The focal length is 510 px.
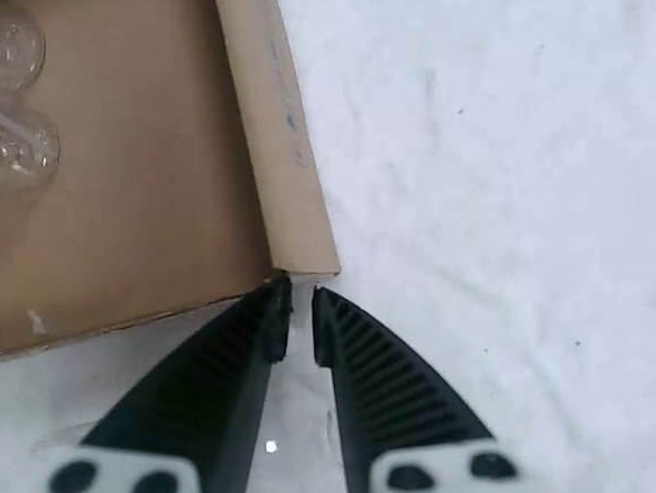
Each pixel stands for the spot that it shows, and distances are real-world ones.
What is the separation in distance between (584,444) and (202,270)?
133 mm

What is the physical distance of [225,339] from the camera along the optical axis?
11.5cm

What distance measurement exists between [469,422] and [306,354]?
9.0 cm

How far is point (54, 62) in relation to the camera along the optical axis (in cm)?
20.8

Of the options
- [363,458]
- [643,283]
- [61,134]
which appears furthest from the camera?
[61,134]

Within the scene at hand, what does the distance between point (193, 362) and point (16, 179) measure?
15.6 centimetres

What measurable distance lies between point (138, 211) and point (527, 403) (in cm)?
15.0

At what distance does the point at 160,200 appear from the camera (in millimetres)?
191

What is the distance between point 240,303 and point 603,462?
0.365ft

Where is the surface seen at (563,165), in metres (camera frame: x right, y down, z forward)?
(0.070, -0.024, 0.154)

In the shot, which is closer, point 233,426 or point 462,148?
point 233,426

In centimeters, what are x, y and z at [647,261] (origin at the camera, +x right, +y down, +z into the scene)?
(9.0, 0.4, 14.7)

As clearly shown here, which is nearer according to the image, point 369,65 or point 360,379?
point 360,379

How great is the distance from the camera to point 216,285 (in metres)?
0.182

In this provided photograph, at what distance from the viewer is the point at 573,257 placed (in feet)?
0.500

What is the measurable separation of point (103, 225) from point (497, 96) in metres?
0.150

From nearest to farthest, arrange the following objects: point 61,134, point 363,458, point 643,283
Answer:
point 363,458, point 643,283, point 61,134

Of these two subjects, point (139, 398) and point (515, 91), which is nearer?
point (139, 398)

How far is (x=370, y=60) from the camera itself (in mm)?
171

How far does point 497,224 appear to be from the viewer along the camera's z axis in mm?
158

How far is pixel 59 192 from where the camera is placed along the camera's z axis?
204 millimetres

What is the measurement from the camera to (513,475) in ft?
0.253

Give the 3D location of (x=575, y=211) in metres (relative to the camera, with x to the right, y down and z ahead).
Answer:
(0.073, -0.010, 0.153)
